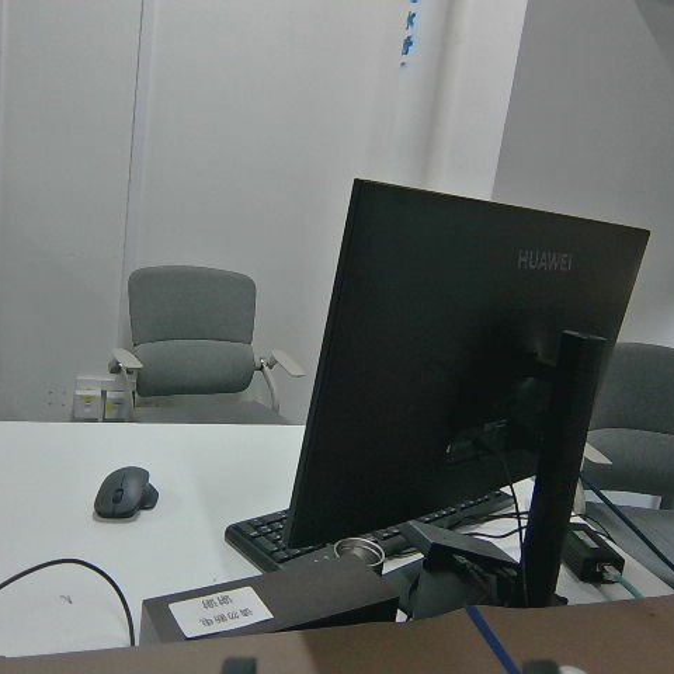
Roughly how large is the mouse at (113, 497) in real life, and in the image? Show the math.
Physical size ≈ 7.1 cm
Edge pixels: (94, 505), (148, 483)
Size in pixels = √((148 - 94)² + (505 - 483)²) = 58 px
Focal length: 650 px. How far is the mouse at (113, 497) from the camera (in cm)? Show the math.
Distance from the camera = focal length × physical size / size in pixels = 650 × 7.1 / 58 = 79.6 cm
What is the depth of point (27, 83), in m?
2.025
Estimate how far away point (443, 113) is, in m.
2.108
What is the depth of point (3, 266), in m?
2.133
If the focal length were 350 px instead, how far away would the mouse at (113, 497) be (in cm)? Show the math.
Distance from the camera = focal length × physical size / size in pixels = 350 × 7.1 / 58 = 42.8 cm
